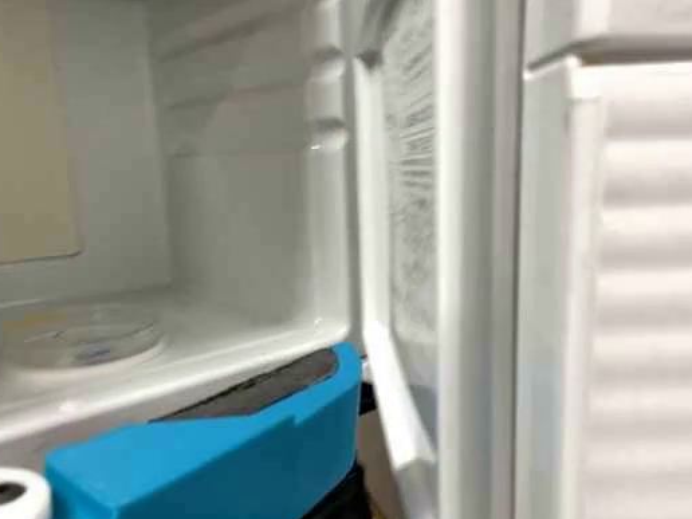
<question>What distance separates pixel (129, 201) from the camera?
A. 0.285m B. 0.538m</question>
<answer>B</answer>
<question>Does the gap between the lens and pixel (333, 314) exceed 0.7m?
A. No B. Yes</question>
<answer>A</answer>
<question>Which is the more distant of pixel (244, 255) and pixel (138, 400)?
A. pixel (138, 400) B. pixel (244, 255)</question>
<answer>B</answer>
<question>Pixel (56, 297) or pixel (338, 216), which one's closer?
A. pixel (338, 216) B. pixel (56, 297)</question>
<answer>A</answer>
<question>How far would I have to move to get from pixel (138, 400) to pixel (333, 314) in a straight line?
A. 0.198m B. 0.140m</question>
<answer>B</answer>
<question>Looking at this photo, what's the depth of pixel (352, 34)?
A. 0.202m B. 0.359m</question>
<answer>B</answer>
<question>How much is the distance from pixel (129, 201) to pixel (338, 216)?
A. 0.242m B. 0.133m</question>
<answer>A</answer>
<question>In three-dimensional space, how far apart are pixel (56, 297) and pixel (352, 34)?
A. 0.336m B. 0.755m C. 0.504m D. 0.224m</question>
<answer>A</answer>
